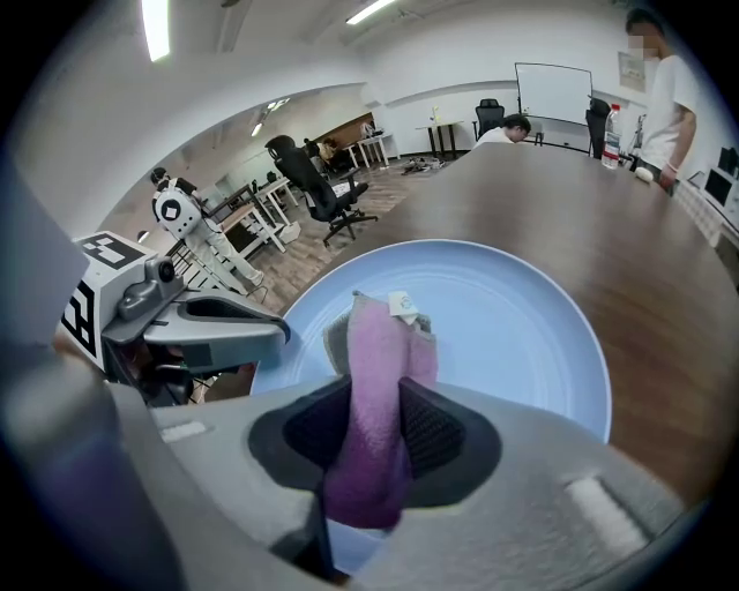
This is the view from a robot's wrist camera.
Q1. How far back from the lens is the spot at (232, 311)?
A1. 0.126 m.

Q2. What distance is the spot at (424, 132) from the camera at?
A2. 3.227 m.

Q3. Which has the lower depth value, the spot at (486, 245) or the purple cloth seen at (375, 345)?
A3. The purple cloth seen at (375, 345).

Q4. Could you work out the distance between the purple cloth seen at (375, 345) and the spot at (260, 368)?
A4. 0.117 m.

